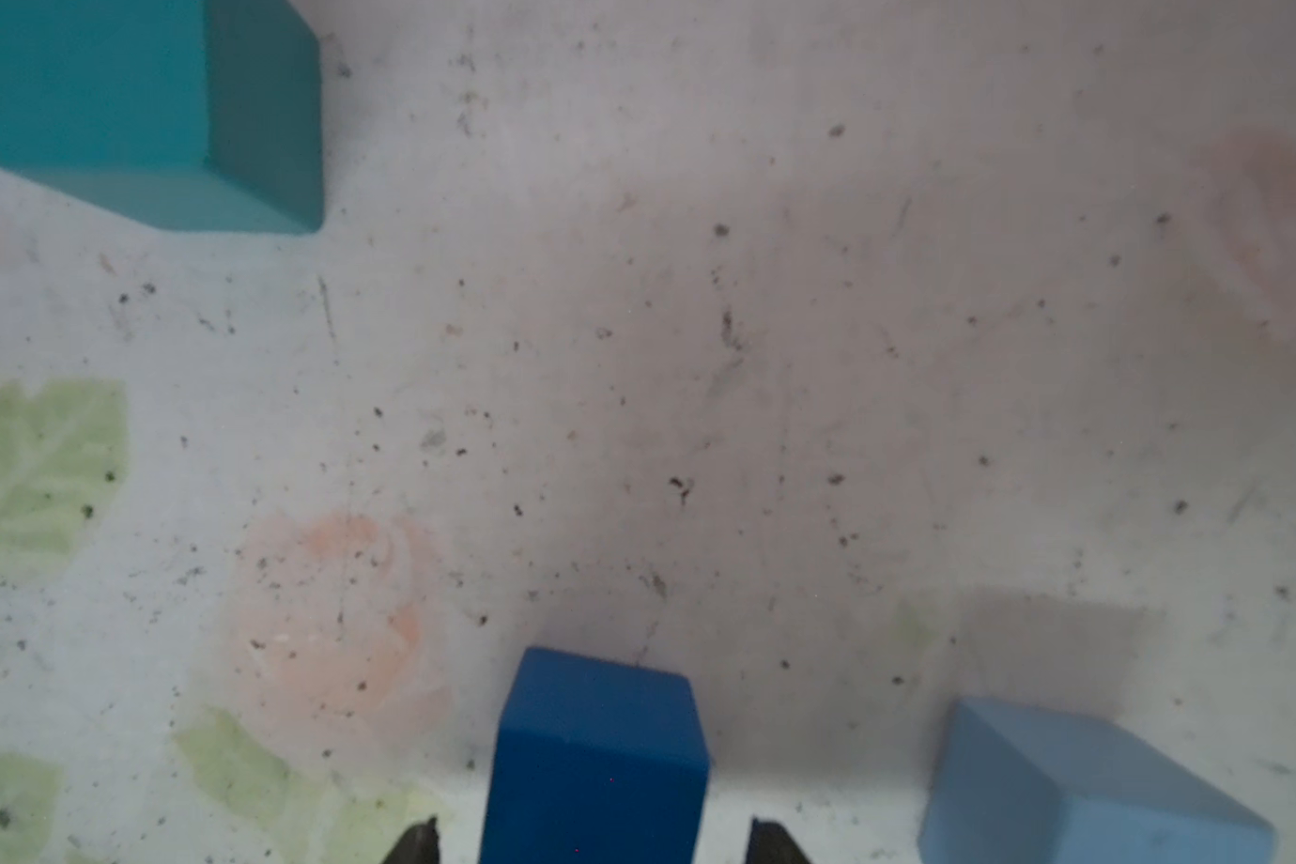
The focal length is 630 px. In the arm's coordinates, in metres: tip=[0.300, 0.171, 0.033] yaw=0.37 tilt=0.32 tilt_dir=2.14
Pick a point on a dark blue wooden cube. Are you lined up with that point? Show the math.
Dark blue wooden cube: at (597, 742)
Going straight down, the gripper lands at: (586, 858)
Offset right in the image ≈ 0.001 m
Offset up in the image ≈ 0.018 m
Image right, in the arm's axes = (cos(yaw), sin(yaw)) = (cos(0.37), sin(0.37)) = (0.932, 0.362)
Image up, in the arm's axes = (-sin(yaw), cos(yaw)) = (-0.362, 0.932)
Move = offset right × image right + offset up × image up = 0.001 × (0.932, 0.362) + 0.018 × (-0.362, 0.932) = (-0.006, 0.017) m
New position = tip + move = (0.300, 0.171) + (-0.006, 0.017) = (0.294, 0.188) m
Distance to move = √((-0.006)² + 0.017²) = 0.018 m
Lined up (within 0.02 m)? 0.018 < 0.02, so yes
